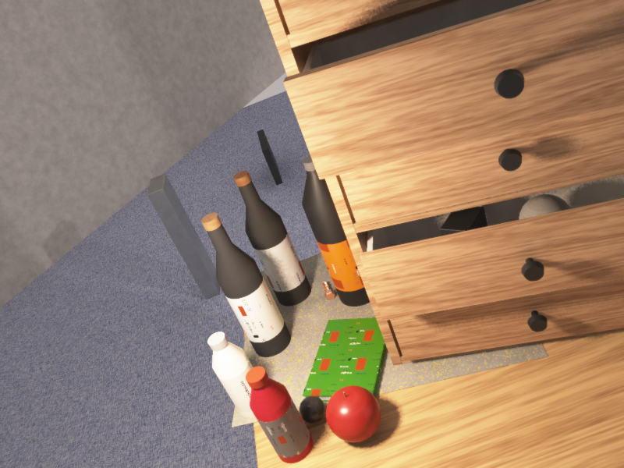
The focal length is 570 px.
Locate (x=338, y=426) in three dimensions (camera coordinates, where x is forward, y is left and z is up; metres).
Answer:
(0.824, -0.038, -0.280)

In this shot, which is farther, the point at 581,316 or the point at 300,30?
the point at 581,316

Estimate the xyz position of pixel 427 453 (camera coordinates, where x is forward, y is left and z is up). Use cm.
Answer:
(80.3, -16.4, -31.2)

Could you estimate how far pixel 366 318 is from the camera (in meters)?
1.055

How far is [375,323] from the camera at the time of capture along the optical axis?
1.036m

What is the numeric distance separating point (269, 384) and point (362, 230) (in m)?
0.258

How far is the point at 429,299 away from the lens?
79.3cm

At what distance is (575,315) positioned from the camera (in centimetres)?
84.2

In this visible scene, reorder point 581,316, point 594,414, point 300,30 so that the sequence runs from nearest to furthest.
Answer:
point 300,30 → point 594,414 → point 581,316

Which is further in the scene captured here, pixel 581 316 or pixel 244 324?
pixel 244 324

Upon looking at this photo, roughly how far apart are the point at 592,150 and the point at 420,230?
1.050ft

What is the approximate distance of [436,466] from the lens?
0.782m

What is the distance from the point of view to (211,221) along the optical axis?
3.101ft

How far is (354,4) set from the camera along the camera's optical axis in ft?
2.061

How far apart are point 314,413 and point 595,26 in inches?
25.66

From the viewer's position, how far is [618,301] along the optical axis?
81.9 centimetres

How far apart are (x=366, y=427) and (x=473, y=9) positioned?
582 millimetres

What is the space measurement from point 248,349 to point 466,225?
51.5 centimetres

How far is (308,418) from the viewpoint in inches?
35.06

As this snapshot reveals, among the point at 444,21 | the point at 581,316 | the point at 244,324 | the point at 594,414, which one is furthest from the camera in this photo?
the point at 244,324

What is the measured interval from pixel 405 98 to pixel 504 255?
28.0 centimetres

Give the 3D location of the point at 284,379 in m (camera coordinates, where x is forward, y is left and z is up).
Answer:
(1.017, 0.050, -0.262)
